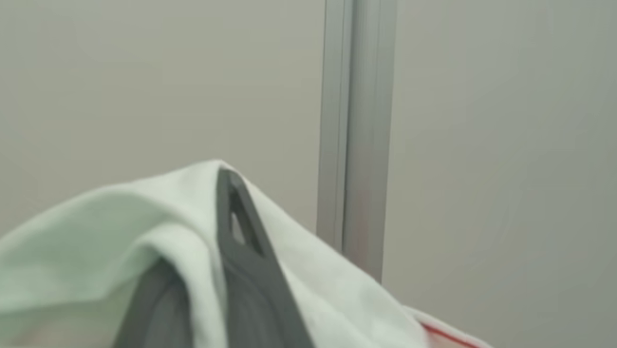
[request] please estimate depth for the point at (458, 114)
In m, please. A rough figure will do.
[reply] Maybe 0.48 meters.
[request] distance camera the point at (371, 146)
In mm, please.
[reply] It's 443 millimeters away.
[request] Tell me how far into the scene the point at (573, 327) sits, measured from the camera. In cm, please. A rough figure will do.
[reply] Somewhere near 56 centimeters.
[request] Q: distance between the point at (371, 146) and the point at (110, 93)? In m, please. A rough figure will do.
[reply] That's roughly 0.24 meters.
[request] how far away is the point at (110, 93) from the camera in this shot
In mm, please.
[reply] Estimated at 329 millimeters.
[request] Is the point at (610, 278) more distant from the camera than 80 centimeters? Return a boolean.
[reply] false
